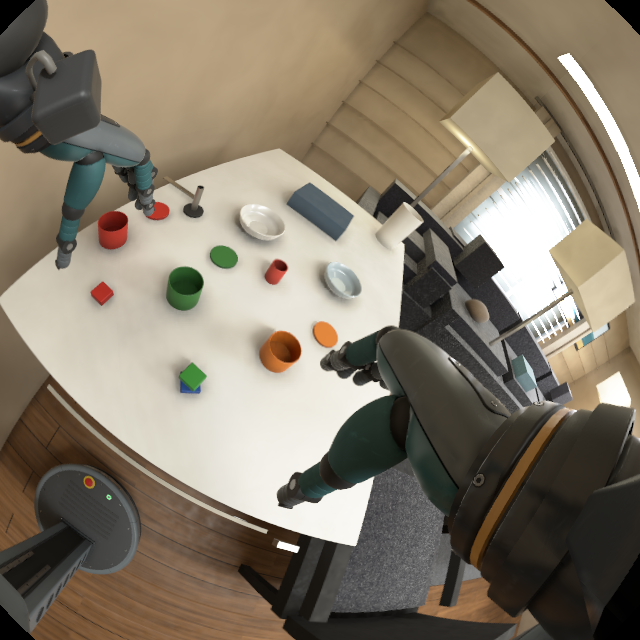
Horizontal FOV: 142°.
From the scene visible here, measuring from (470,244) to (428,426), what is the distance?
7.217 ft

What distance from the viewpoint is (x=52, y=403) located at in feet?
2.22

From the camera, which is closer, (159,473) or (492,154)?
(159,473)

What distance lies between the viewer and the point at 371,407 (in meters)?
0.10

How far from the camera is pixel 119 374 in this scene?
1.036 feet

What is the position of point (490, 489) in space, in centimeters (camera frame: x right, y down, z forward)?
(4.1, 4.1, 4.3)

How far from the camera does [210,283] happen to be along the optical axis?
1.654ft

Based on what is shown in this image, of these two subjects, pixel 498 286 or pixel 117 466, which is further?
pixel 498 286

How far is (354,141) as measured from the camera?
2254mm

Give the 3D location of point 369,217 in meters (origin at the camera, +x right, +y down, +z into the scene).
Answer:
(0.246, -0.510, 1.199)

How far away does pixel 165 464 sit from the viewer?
0.29 m

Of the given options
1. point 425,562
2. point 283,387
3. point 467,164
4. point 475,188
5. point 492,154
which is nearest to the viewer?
point 283,387

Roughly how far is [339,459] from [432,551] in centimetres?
123.0

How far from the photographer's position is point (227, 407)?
0.40 meters

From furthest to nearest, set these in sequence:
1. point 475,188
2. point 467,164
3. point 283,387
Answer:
point 467,164 → point 475,188 → point 283,387

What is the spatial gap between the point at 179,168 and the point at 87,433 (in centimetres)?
126.9

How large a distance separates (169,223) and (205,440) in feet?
1.59

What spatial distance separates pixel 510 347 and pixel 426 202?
1.87 meters

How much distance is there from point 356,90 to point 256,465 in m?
3.07

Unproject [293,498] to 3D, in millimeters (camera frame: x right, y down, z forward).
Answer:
(-15, 102, 123)

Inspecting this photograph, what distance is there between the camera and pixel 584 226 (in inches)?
43.09

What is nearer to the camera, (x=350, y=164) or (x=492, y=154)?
(x=492, y=154)

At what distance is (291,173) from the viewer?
3.285ft
